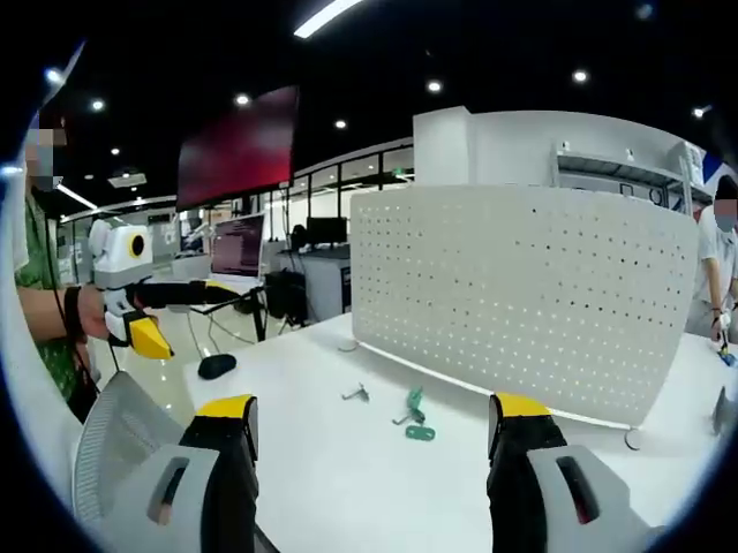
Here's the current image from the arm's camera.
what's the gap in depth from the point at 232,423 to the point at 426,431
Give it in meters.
0.231 meters
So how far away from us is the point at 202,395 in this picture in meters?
0.357 meters
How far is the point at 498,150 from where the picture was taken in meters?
2.241 meters
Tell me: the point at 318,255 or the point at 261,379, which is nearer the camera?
The point at 261,379
